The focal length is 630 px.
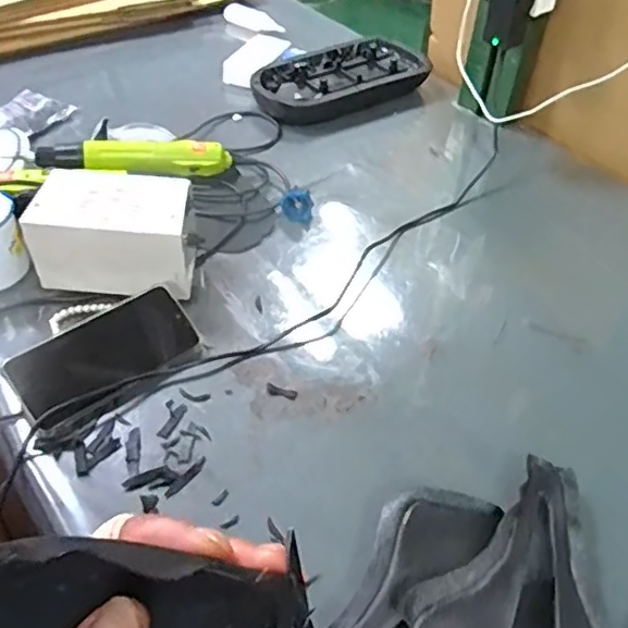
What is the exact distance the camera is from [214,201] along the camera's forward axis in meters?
0.78

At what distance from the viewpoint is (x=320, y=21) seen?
4.235ft

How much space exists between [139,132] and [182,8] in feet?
1.35

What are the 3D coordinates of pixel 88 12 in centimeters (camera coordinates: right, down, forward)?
(-38.9, -52.0, 108.0)

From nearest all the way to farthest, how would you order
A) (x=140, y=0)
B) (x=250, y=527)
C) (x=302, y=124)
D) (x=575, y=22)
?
(x=250, y=527) < (x=575, y=22) < (x=302, y=124) < (x=140, y=0)

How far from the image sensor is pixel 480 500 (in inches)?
20.09

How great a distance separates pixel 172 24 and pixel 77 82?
0.20 metres

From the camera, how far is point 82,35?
3.577 ft

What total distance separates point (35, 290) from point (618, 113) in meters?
0.78

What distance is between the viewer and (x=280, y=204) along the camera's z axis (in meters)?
0.79

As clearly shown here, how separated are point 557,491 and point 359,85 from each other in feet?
2.23

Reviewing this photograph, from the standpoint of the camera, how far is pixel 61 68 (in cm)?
109.4

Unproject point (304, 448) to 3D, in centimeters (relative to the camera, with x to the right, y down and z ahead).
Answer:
(-0.8, 11.8, 55.8)

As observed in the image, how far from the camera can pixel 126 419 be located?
57.5 cm

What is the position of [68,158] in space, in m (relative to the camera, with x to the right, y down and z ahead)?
(-0.298, -0.189, 0.764)

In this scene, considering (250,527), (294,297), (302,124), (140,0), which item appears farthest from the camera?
(140,0)

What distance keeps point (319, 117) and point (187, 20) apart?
0.42 metres

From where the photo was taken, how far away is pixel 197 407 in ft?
1.93

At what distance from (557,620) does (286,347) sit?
12.93 inches

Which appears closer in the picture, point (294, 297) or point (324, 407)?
point (324, 407)

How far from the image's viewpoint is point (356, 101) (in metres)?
0.96

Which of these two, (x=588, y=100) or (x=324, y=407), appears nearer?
(x=324, y=407)
